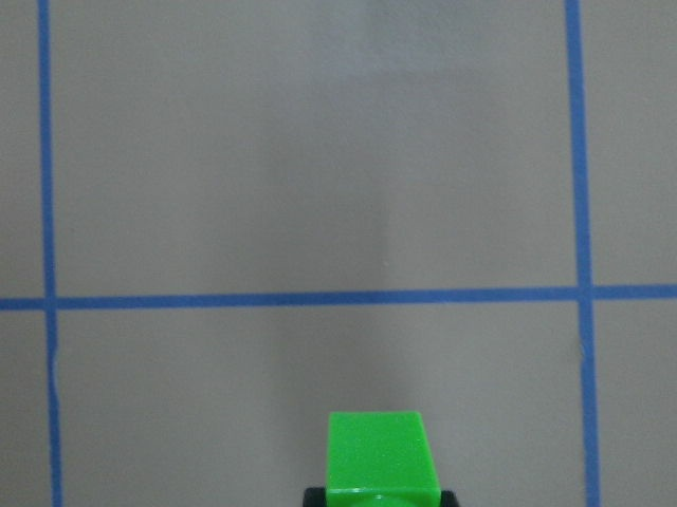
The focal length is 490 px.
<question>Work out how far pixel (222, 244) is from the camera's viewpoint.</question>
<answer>37.1 cm</answer>
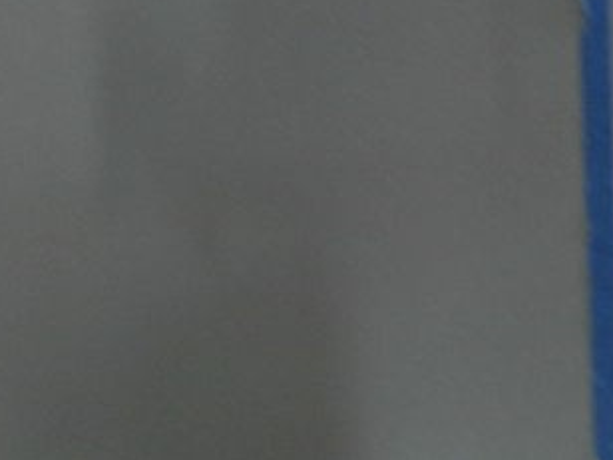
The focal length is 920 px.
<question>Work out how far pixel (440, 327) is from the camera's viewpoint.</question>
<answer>29.8 cm</answer>
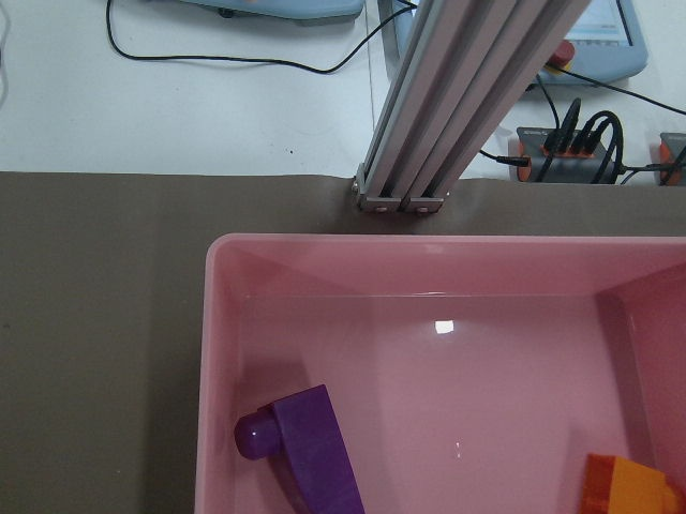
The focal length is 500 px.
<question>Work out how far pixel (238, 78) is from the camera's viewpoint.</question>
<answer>54.3 cm</answer>
